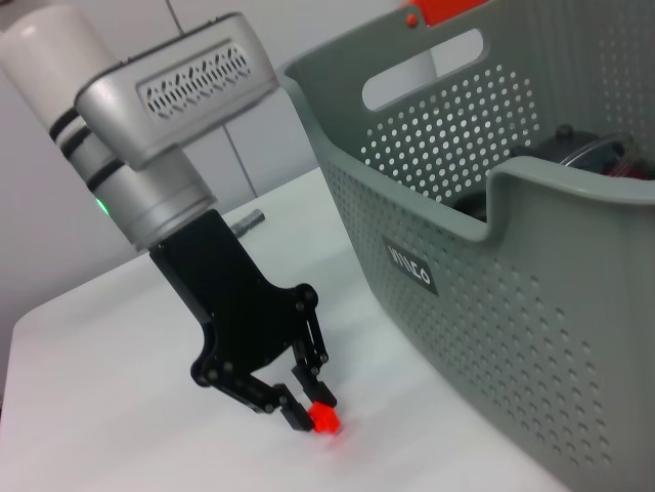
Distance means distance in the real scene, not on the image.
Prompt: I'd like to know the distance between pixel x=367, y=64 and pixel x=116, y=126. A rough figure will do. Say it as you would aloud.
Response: two hundred forty-four millimetres

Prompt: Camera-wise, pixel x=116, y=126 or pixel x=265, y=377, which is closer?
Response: pixel x=116, y=126

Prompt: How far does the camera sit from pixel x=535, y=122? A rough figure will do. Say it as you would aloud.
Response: five hundred thirty-one millimetres

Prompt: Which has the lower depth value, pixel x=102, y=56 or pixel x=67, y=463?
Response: pixel x=102, y=56

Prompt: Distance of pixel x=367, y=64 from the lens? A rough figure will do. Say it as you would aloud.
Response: four hundred sixty-one millimetres

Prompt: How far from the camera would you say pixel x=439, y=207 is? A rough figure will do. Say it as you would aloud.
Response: two hundred sixty-two millimetres

